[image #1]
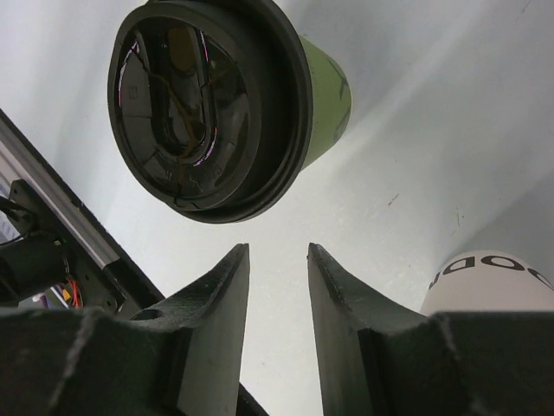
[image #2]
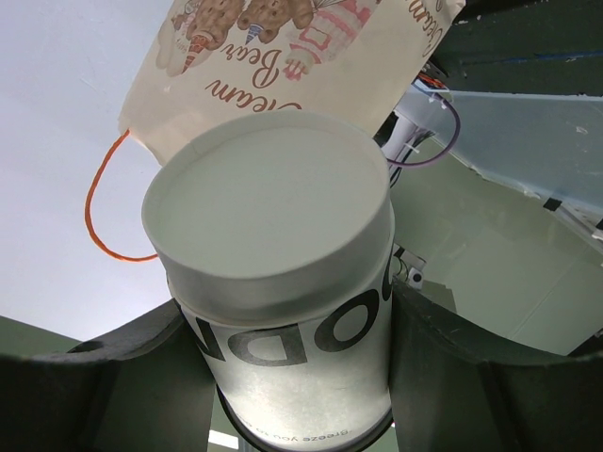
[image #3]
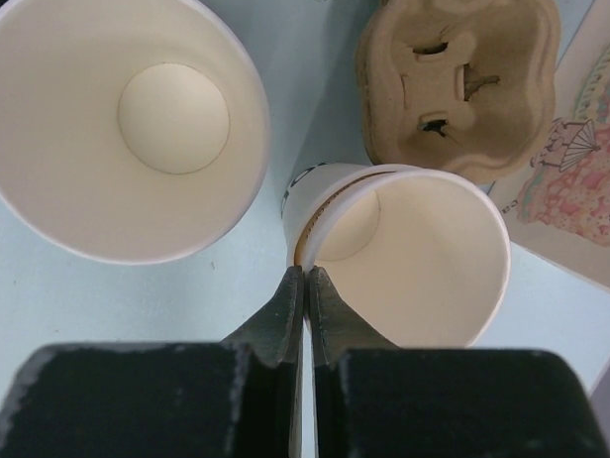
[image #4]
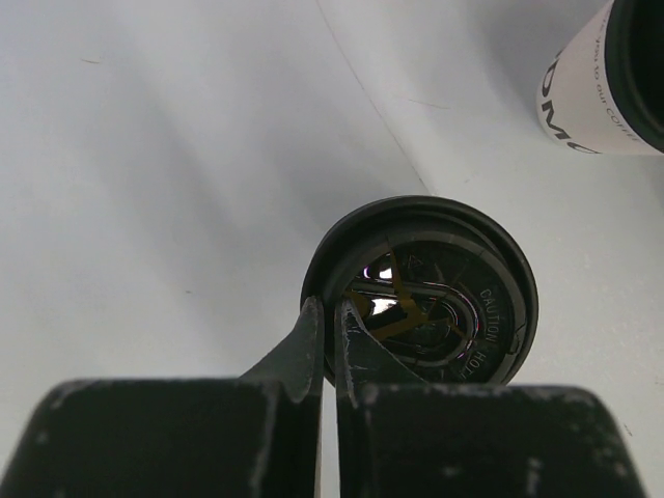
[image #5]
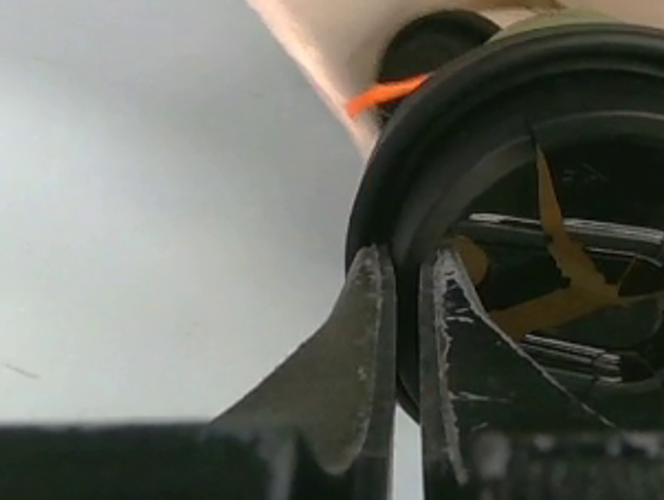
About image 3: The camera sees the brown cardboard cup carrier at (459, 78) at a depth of 0.23 m.
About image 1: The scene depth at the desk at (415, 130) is 0.20 m.
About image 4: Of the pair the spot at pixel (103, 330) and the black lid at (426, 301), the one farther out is the spot at pixel (103, 330).
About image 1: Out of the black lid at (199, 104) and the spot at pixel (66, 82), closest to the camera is the black lid at (199, 104).
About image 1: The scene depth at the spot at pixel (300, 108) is 0.12 m.
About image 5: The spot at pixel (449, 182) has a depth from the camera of 0.14 m.
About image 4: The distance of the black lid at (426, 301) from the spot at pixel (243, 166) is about 0.17 m.
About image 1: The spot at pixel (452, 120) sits 0.19 m from the camera.
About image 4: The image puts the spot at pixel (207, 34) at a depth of 0.25 m.
